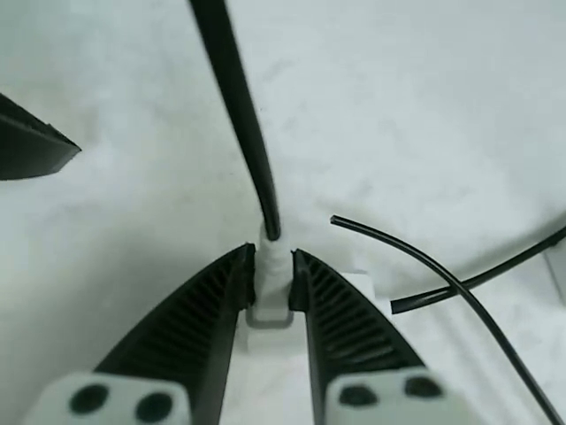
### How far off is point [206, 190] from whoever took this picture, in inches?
Approximately 6.7 in.

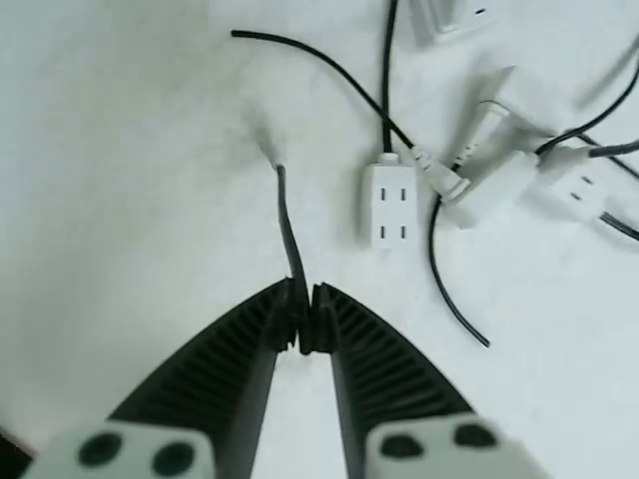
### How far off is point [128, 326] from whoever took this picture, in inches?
Approximately 10.3 in.

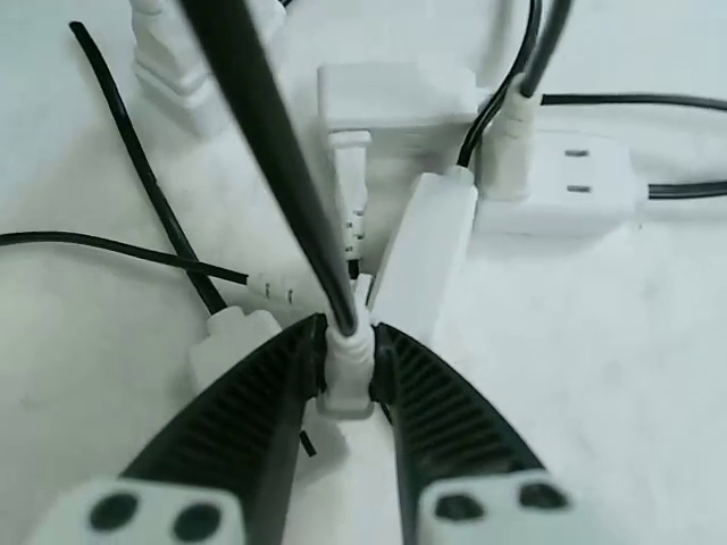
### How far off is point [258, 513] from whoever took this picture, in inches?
Approximately 3.1 in.

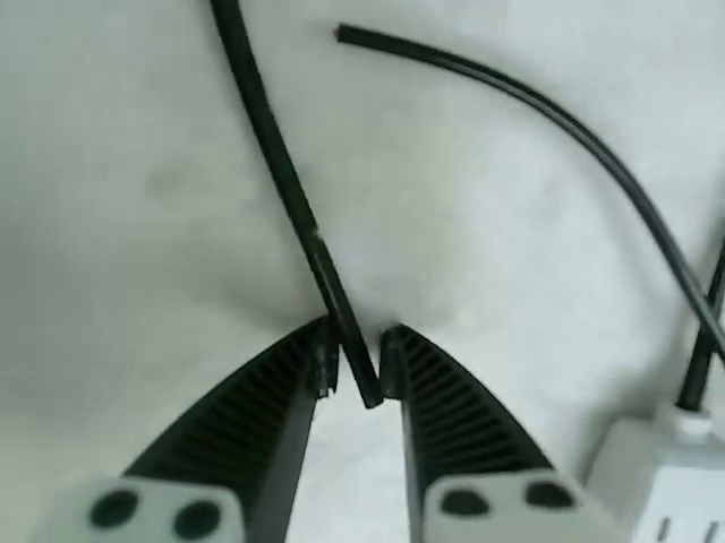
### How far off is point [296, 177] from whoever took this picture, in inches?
Approximately 4.7 in.

